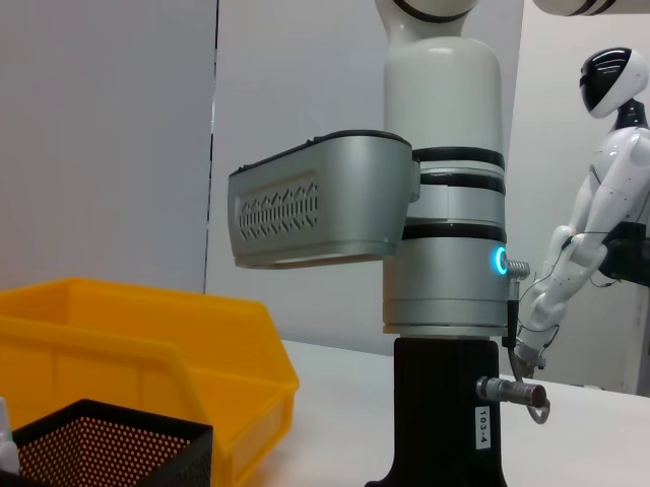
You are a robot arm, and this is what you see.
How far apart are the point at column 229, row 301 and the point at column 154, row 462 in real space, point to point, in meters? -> 0.216 meters.
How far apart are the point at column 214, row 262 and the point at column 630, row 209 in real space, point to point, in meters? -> 1.378 meters.
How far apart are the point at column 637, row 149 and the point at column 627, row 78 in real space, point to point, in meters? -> 0.271 meters.
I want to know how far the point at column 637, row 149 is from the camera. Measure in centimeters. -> 175.6 centimeters.
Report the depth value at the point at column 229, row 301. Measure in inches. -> 19.6 inches.
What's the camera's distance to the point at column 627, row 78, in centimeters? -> 188.6 centimeters.
